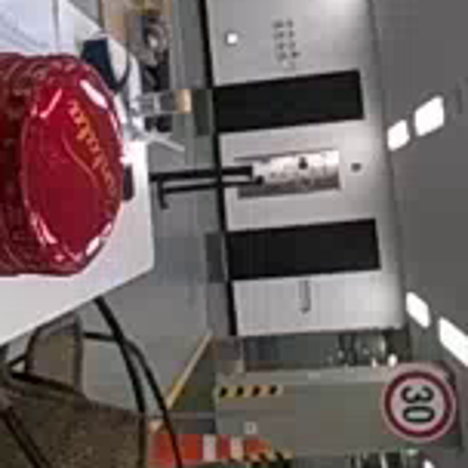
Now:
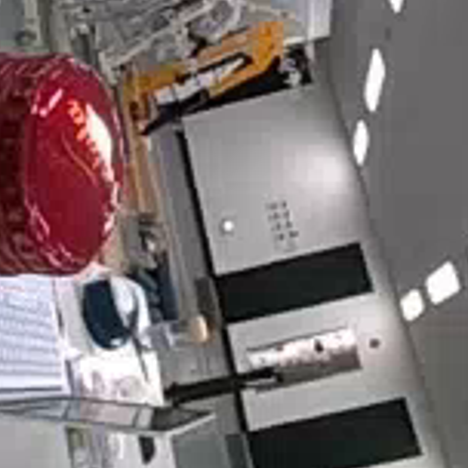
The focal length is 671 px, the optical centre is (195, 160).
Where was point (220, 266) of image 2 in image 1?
[219, 77]
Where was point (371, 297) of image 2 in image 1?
[360, 123]
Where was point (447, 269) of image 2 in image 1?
[437, 103]
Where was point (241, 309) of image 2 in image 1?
[234, 121]
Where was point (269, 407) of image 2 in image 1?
[248, 213]
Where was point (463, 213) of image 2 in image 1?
[461, 51]
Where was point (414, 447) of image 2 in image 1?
[374, 262]
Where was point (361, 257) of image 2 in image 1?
[358, 84]
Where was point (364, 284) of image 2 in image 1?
[357, 110]
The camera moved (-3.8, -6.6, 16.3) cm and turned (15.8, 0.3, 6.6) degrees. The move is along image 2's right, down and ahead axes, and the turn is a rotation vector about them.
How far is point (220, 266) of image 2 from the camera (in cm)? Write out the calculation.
Match in image 1: (219, 77)
Lens distortion: small
Without the rotation = (219, 77) rotated by (-15.8, -0.3, -6.6) degrees = (217, 261)
Parallax in y = 261 − 266 = -5 px, too small to triangulate
Depth ≈ 1006.8 cm
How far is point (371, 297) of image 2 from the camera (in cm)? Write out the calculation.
Match in image 1: (360, 123)
Lens distortion: small
Without the rotation = (360, 123) rotated by (-15.8, -0.3, -6.6) degrees = (365, 291)
Parallax in x = 365 − 371 = -6 px, too small to triangulate
Depth ≈ 965.4 cm
